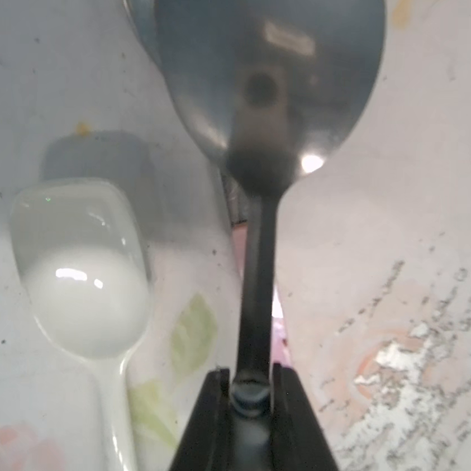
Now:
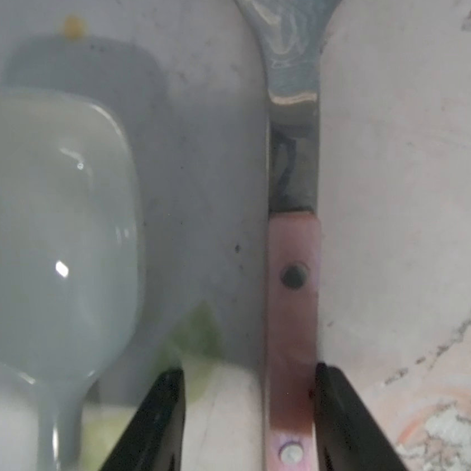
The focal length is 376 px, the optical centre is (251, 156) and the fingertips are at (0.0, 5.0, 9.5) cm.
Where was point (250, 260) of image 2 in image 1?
[224, 259]
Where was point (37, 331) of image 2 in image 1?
[88, 328]
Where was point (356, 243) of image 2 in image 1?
[297, 236]
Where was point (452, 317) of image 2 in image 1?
[379, 276]
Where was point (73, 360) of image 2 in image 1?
[114, 346]
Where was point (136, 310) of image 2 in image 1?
[150, 305]
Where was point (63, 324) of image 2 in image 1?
[105, 322]
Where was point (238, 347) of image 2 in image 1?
[226, 321]
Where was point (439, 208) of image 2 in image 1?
[353, 200]
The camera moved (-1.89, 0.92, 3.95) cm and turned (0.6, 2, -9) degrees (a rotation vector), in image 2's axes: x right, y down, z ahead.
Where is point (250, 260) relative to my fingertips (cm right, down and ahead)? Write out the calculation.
Same point in image 1: (224, 259)
Lens distortion: small
With the camera's turn undone = (224, 259) rotated by (-0.6, -2, 9) degrees = (195, 257)
Shift in x = 195 − 250 = -55 px
Pixels from centre = 195 − 251 = -56 px
Depth = (focal length × move right − pixels from centre × move ahead) / shift = (376 × (-1.89) − (-56) × 3.95) / (-55) = (-710.64 − (-221.2)) / (-55) = -489.44 / (-55) = 8.9 cm
Right of the camera ≈ 0.0 cm
Down from the camera ≈ 2.3 cm
From the fingertips = (right, down, depth) − fingertips = (0.0, 2.3, 8.9) − (0.0, 5.0, 9.5) = (0.0, -2.7, -0.6) cm
Between the fingers? no
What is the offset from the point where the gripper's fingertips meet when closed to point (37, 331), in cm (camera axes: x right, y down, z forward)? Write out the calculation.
Same point in image 1: (88, 328)
Lens distortion: small, but non-square pixels can throw off triangulation
Depth by eye ≈ 7.9 cm
Right of the camera ≈ -4.5 cm
Down from the camera ≈ 3.4 cm
From the fingertips = (right, down, depth) − fingertips = (-4.5, 3.4, 7.9) − (0.0, 5.0, 9.5) = (-4.5, -1.6, -1.6) cm
Between the fingers? no
